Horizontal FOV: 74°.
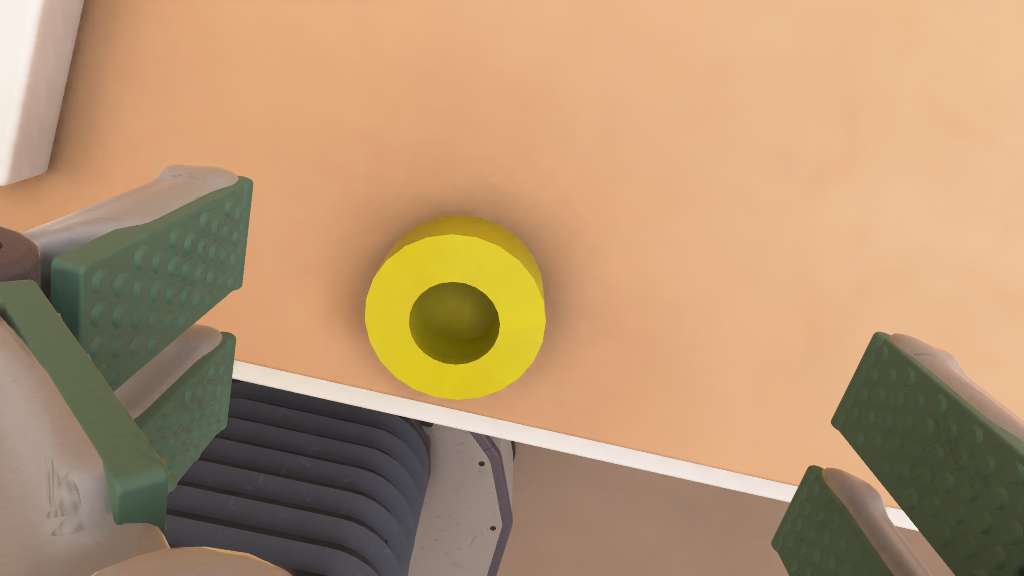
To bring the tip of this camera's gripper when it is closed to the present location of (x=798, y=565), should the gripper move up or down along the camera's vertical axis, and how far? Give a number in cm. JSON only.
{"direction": "down", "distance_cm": 3.6}

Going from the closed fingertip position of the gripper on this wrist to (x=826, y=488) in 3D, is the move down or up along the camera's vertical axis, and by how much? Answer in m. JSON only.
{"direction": "down", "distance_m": 0.021}

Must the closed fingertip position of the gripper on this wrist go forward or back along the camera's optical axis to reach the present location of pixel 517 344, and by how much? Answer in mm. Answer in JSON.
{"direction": "forward", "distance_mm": 53}

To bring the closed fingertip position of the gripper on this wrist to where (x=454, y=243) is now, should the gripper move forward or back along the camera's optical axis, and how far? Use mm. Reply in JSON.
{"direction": "forward", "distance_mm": 43}

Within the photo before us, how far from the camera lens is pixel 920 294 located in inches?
7.63

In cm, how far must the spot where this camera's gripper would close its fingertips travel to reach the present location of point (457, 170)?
7.6

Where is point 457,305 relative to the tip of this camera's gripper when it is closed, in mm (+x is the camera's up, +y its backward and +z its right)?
(12, -64, -20)

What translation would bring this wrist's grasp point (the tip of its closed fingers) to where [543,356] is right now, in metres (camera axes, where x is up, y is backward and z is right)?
(-0.004, -0.075, 0.004)

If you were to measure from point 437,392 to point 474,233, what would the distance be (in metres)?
0.046

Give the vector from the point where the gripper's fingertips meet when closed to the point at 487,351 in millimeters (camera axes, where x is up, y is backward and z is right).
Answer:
(0, -54, -12)

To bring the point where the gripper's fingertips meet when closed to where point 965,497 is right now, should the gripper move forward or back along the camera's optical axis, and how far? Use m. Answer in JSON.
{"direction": "back", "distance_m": 0.034}

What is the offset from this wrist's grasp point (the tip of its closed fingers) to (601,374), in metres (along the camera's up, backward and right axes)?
(-0.009, -0.077, 0.022)

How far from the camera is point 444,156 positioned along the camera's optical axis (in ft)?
0.595

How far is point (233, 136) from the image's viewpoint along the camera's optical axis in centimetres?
18.0

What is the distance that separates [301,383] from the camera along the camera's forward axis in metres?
0.265

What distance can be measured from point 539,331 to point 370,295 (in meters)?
0.045

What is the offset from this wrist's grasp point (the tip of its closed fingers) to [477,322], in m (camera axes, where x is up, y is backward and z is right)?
(0.007, -0.066, -0.015)

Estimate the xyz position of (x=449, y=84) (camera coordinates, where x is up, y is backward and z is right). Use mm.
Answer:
(52, -175, -16)

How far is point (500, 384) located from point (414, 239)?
4.6 centimetres

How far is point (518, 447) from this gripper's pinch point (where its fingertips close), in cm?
113.0
